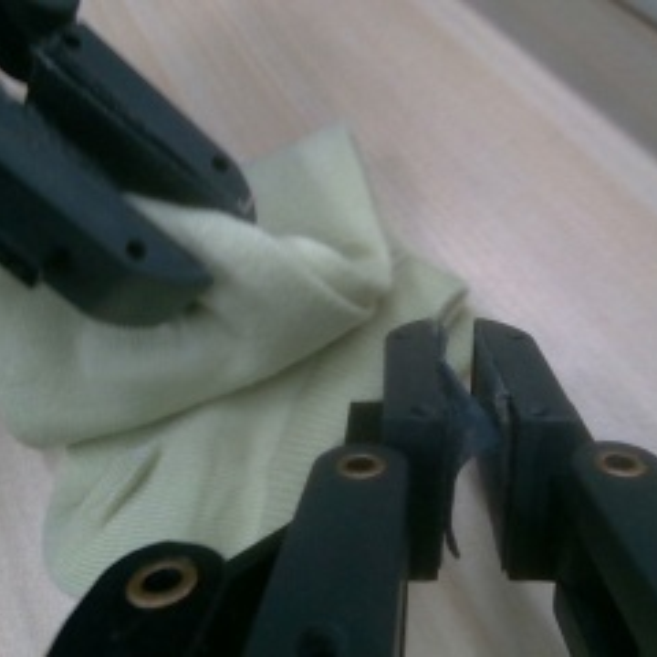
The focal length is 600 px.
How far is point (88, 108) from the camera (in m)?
0.091
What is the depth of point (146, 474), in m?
0.119
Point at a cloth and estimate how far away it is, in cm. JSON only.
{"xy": [192, 406], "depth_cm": 12.3}
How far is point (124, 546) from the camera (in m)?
0.110
